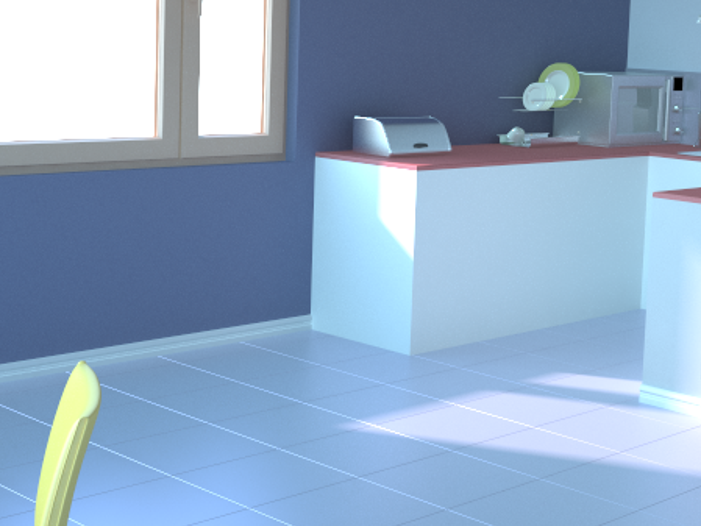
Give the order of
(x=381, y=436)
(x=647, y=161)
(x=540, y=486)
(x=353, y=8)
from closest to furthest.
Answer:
(x=540, y=486) < (x=381, y=436) < (x=353, y=8) < (x=647, y=161)

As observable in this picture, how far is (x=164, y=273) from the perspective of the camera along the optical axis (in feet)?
17.7

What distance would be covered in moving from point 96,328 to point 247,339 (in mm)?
702

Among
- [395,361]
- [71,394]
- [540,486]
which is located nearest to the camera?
[71,394]

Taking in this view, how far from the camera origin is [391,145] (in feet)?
18.5

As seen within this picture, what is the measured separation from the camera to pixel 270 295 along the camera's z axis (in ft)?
18.9

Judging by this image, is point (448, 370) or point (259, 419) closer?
point (259, 419)

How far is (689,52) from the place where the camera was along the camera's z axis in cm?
686

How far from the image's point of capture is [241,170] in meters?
5.56

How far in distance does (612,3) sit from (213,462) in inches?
152

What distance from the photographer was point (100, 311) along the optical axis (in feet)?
17.2

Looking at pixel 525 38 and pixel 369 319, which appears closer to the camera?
pixel 369 319

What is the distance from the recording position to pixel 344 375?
517cm

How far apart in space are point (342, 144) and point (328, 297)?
0.65 metres

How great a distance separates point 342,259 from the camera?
5.74 m

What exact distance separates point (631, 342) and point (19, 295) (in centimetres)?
247

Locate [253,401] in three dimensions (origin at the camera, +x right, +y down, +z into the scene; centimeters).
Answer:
(-32, 47, 480)

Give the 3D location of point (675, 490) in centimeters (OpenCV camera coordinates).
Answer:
(93, 65, 393)

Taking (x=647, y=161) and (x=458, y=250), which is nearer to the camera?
(x=458, y=250)

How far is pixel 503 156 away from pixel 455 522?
251 cm

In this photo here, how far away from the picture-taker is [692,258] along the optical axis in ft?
15.3

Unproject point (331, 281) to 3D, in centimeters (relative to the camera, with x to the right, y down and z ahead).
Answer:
(-7, 8, 580)

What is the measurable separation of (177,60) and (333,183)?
2.76 feet
